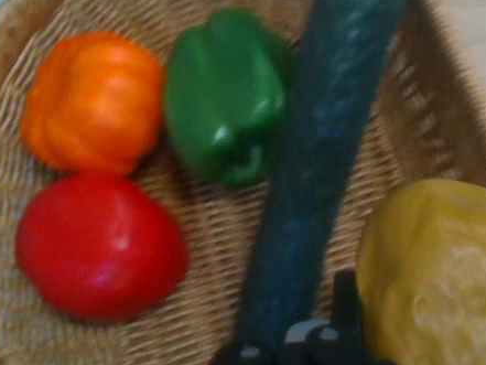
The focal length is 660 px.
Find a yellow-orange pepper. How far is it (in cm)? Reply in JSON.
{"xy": [457, 288], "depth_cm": 15.2}
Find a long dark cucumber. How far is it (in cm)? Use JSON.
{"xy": [327, 111], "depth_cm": 28.4}
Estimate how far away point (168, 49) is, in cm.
39.5
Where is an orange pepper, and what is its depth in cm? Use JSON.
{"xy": [93, 103], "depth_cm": 33.0}
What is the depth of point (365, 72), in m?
0.284
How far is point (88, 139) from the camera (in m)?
0.333
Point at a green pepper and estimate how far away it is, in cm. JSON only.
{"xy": [225, 93], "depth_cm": 31.6}
